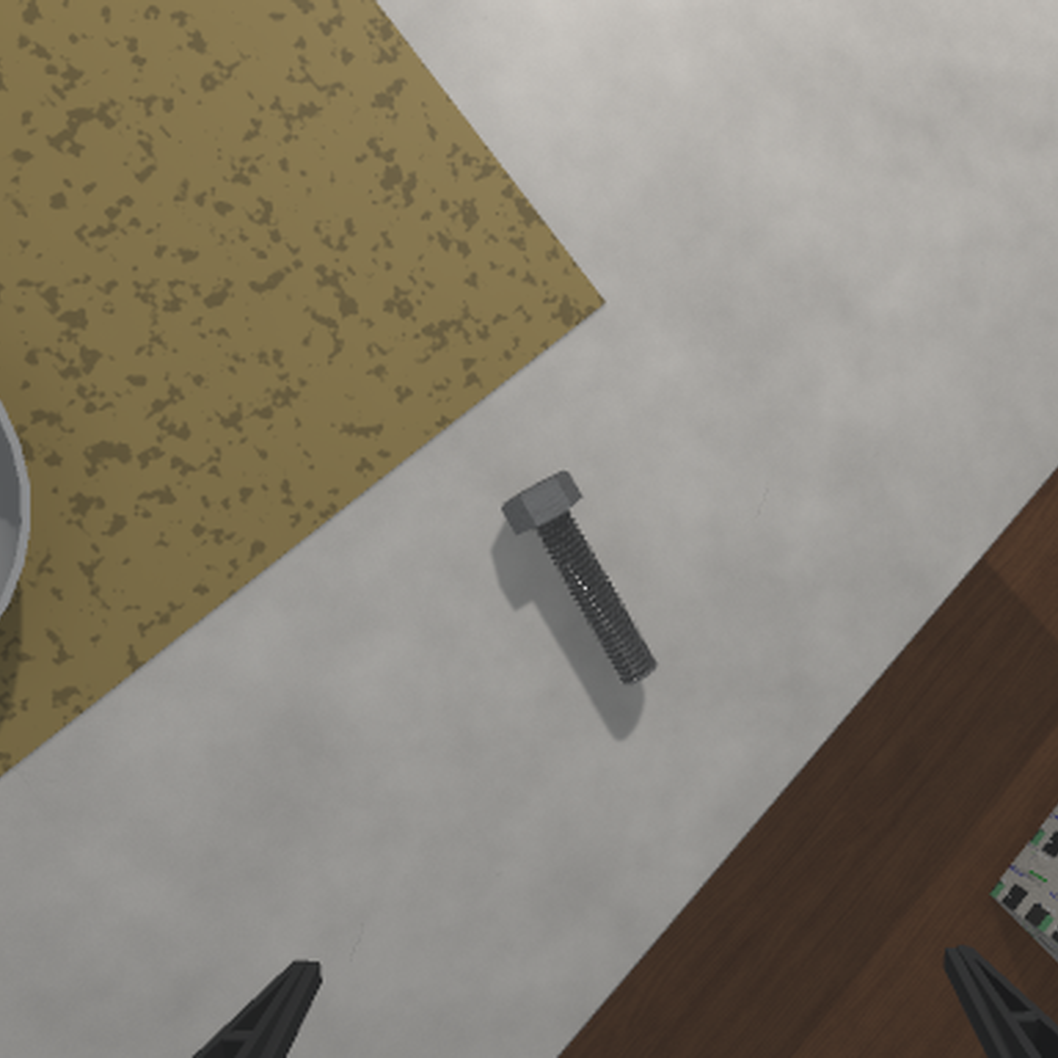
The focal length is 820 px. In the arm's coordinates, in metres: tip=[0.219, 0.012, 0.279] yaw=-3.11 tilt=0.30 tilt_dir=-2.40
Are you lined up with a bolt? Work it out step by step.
Bolt: at (582, 571)
Where the gripper would land: (508, 668)
Gap right in the image ≈ 0.033 m
Gap up in the image ≈ 0.048 m
Image right, in the arm's axes = (cos(yaw), sin(yaw)) = (cos(-3.11), sin(-3.11)) = (-1.000, -0.032)
Image up, in the arm's axes = (-sin(yaw), cos(yaw)) = (0.032, -1.000)
Move = gap right · image right + gap up · image up = 0.033 · (-1.000, -0.032) + 0.048 · (0.032, -1.000) = (-0.031, -0.049) m
New position = tip + move = (0.219, 0.012) + (-0.031, -0.049) = (0.188, -0.037) m
Length of the move = √((-0.031)² + (-0.049)²) = 0.058 m
Lined up (within 0.02 m)? 0.058 ≥ 0.02, so no
